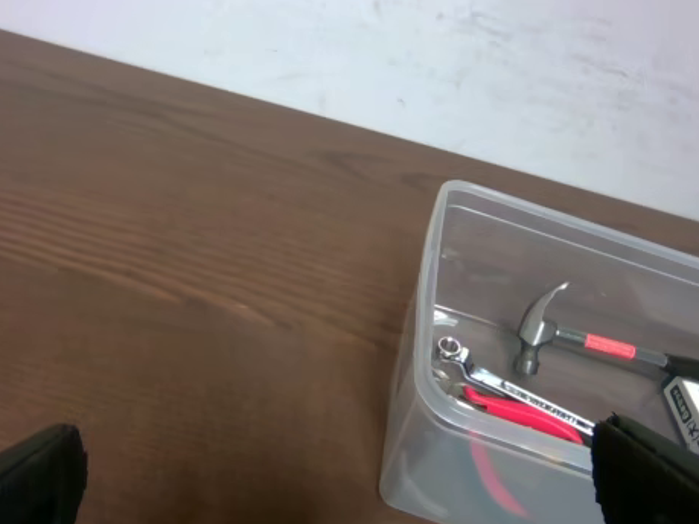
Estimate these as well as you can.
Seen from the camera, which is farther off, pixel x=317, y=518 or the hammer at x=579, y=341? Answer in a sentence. I think the hammer at x=579, y=341.
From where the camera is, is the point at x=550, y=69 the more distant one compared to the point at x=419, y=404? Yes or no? Yes
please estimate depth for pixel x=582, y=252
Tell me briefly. About 32.2 cm from the camera.
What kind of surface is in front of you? It is a dark brown surface with a wood grain.
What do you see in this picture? A clear plastic bin holding a claw hammer, a metal wrench, a red-handled tool and a small item with a white and black label sits on a brown wooden surface, with two dark gripper fingers at the edges of the view.
